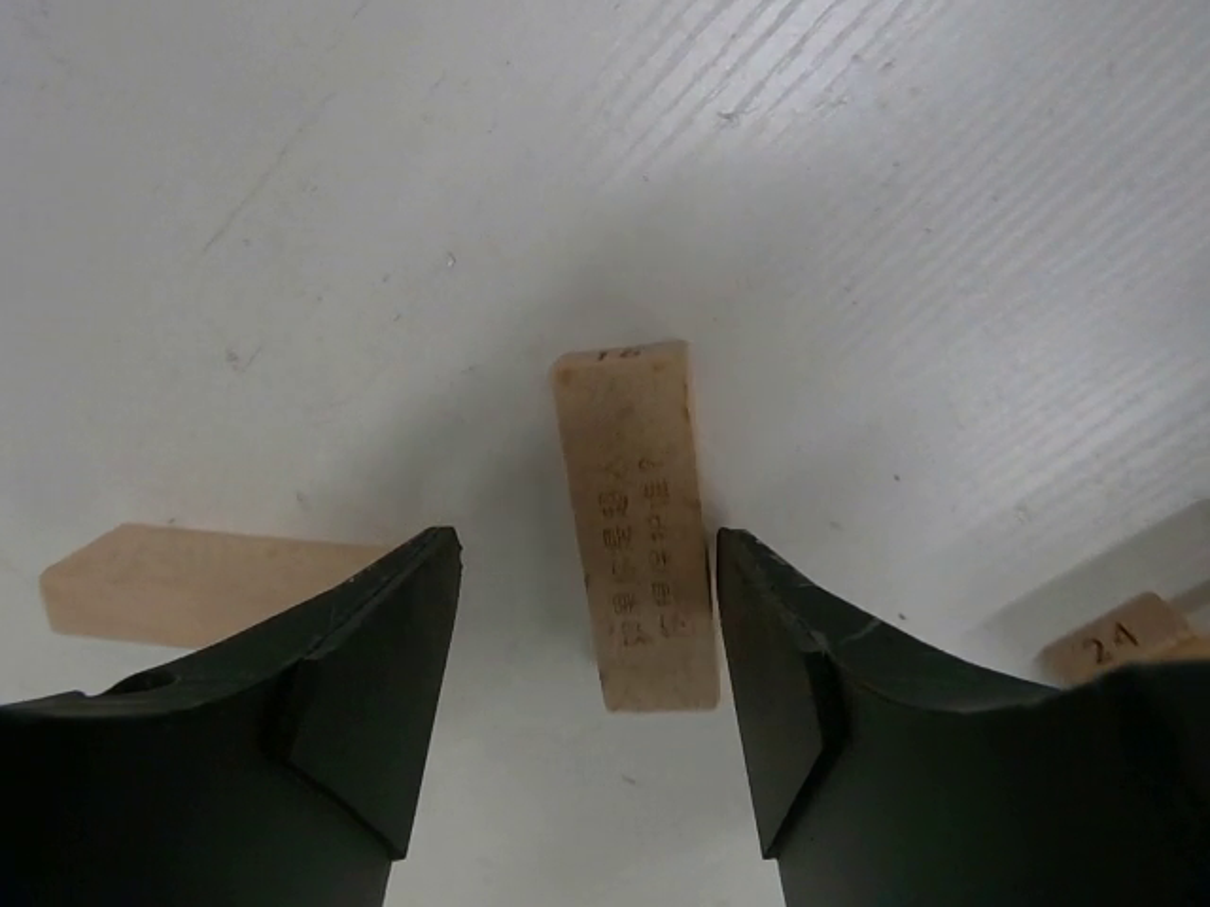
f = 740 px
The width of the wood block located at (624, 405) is 2.4 centimetres.
